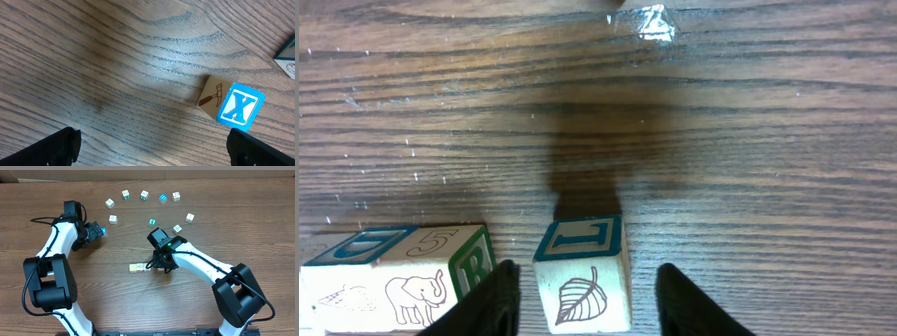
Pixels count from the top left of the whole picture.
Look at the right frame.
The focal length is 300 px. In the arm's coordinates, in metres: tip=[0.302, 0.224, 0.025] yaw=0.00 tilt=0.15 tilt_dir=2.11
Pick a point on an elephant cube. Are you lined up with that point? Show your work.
Elephant cube: pixel (422, 279)
Spot straight below the gripper: (595, 277)
Gap right in the image: about -0.062 m
Gap up in the image: about -0.008 m
Image right, in the arm's axes = (cos(yaw), sin(yaw)) = (cos(0.00), sin(0.00)) = (1.000, 0.000)
Image up, in the arm's axes = (-sin(yaw), cos(yaw)) = (0.000, 1.000)
Move = gap right * image right + gap up * image up = -0.062 * (1.000, 0.000) + (-0.008) * (0.000, 1.000) = (-0.062, -0.008) m
Target = tip + move = (0.302, 0.224) + (-0.062, -0.008) = (0.240, 0.216) m
Distance to move = sqrt((-0.062)^2 + (-0.008)^2) = 0.063 m
Lined up (within 0.02 m)? 0.063 >= 0.02, so no
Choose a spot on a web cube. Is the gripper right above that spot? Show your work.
Web cube: pixel (337, 286)
Spot straight below the gripper: (595, 277)
Gap right in the image: about -0.097 m
Gap up in the image: about -0.014 m
Image right, in the arm's axes = (cos(yaw), sin(yaw)) = (cos(0.00), sin(0.00)) = (1.000, 0.000)
Image up, in the arm's axes = (-sin(yaw), cos(yaw)) = (0.000, 1.000)
Move = gap right * image right + gap up * image up = -0.097 * (1.000, 0.000) + (-0.014) * (0.000, 1.000) = (-0.097, -0.014) m
Target = tip + move = (0.302, 0.224) + (-0.097, -0.014) = (0.205, 0.210) m
Distance to move = sqrt((-0.097)^2 + (-0.014)^2) = 0.098 m
Lined up (within 0.02 m)? 0.098 >= 0.02, so no
